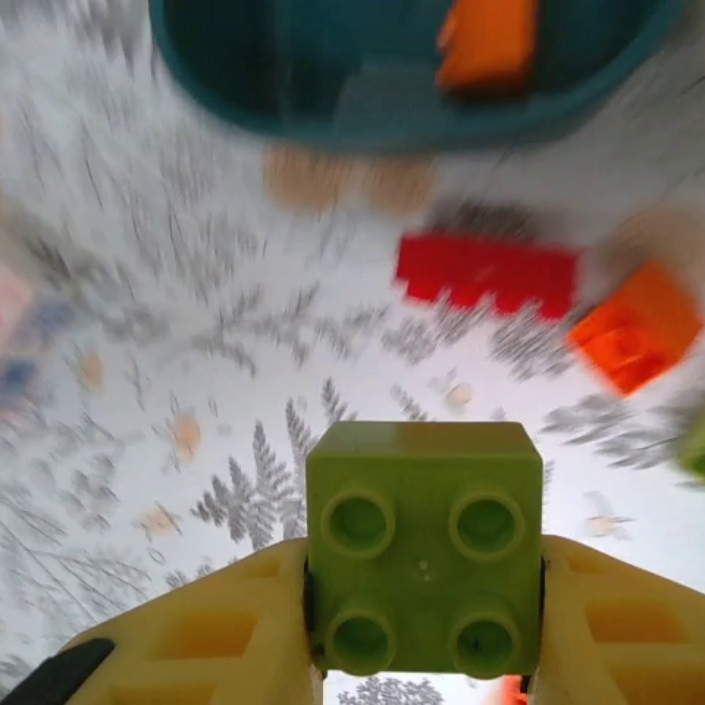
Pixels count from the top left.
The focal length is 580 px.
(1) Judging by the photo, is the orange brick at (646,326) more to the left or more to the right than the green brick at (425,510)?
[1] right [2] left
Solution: [1] right
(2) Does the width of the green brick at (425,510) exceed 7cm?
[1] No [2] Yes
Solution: [1] No
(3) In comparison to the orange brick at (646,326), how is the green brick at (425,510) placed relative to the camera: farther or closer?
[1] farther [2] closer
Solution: [2] closer
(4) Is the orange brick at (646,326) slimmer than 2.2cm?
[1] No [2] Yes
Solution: [1] No
